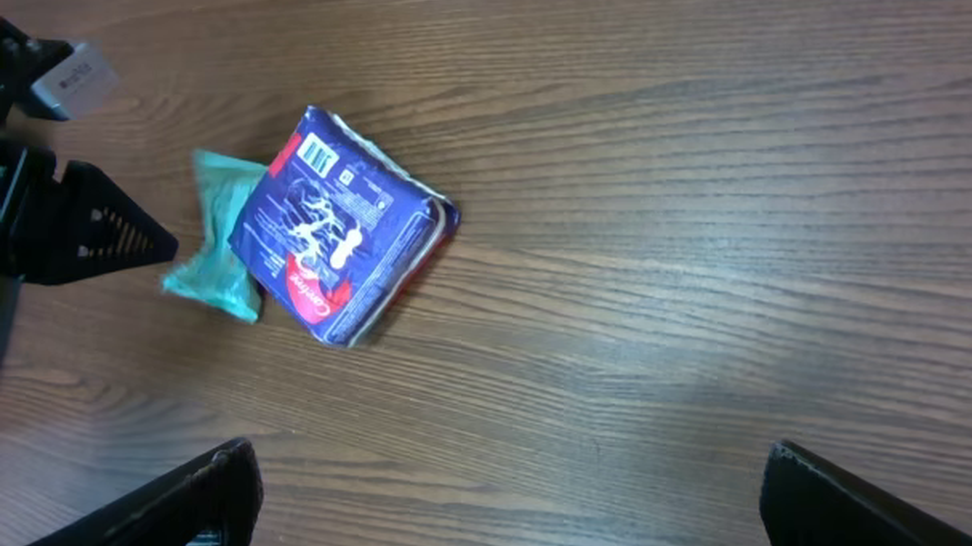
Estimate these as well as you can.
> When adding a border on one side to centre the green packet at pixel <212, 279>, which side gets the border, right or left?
left
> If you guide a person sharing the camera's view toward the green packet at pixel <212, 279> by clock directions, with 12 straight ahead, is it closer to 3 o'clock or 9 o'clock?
9 o'clock
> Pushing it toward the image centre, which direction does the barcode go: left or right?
right
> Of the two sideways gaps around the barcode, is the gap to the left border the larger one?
no
